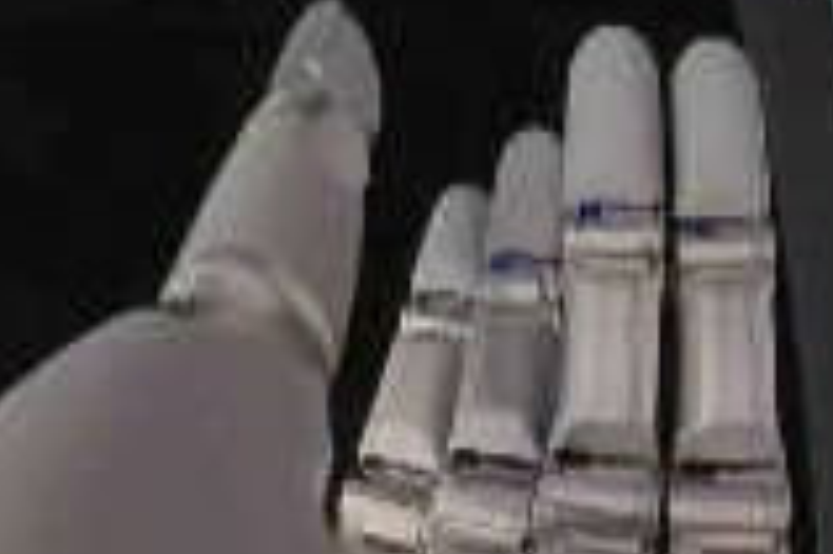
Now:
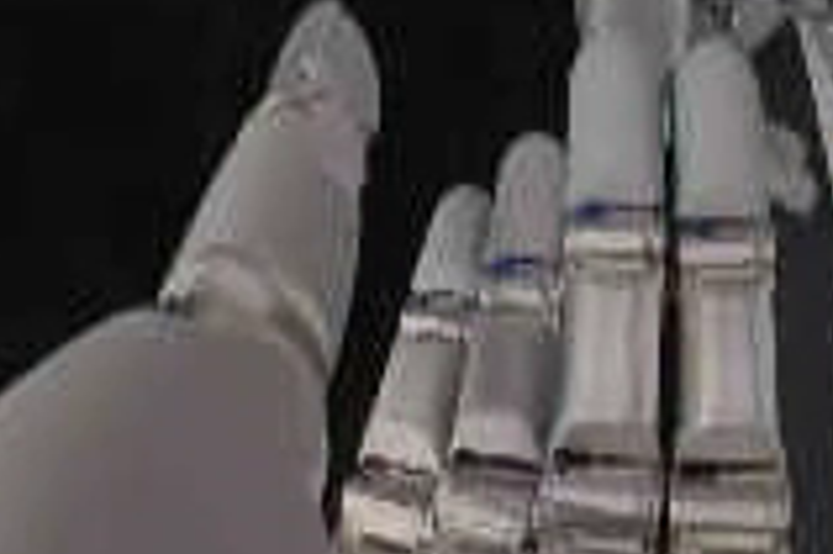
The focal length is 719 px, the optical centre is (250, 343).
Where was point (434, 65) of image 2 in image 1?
[472, 82]
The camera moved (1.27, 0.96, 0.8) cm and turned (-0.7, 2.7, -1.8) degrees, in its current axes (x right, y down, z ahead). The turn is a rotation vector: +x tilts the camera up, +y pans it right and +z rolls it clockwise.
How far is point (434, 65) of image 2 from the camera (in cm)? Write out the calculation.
Same point in image 1: (472, 82)
Lens distortion: too large to triangulate
Depth by eye ≈ 67.2 cm
